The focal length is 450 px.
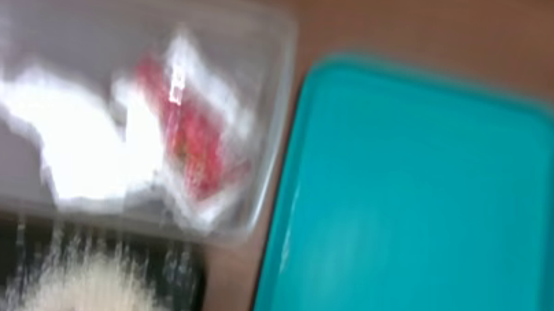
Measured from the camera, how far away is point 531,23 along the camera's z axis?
509 mm

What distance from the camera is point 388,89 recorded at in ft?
1.549

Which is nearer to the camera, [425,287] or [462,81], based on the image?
[425,287]

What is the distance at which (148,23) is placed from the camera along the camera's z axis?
43.1 centimetres

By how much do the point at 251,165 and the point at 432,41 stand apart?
252 mm

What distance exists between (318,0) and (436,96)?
16.5cm

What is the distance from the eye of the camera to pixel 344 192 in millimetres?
444

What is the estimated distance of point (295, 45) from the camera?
18.75 inches

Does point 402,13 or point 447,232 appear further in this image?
point 402,13

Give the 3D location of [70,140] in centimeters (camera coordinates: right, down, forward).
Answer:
(-18.2, -1.3, 41.2)

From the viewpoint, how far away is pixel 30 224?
0.413m

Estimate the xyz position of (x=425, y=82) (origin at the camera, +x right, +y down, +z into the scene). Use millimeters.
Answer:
(162, -78, 475)

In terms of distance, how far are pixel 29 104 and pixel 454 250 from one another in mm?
429

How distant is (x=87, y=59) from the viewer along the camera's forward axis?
1.433ft

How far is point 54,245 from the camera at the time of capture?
41.1 centimetres

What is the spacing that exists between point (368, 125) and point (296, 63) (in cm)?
9.8

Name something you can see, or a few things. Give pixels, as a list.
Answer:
- clear tub [261,113]

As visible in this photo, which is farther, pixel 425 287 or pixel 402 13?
pixel 402 13
